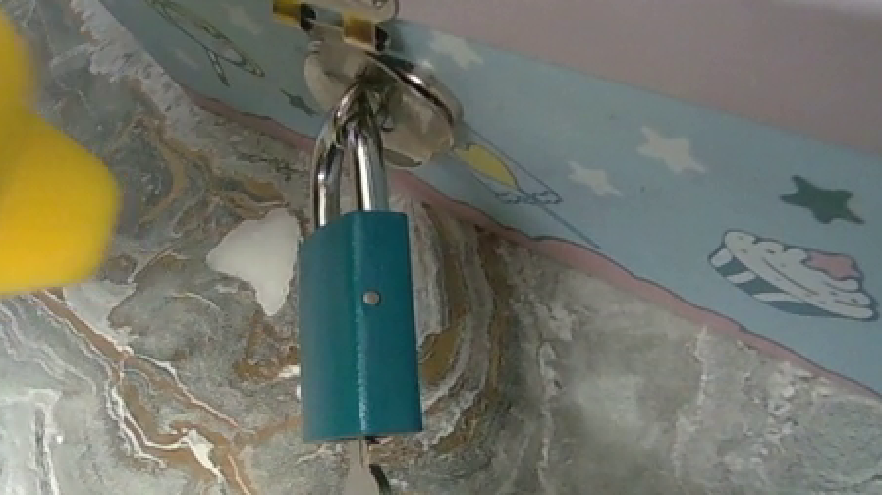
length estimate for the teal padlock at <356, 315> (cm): 4.0
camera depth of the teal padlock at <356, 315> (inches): 3.2
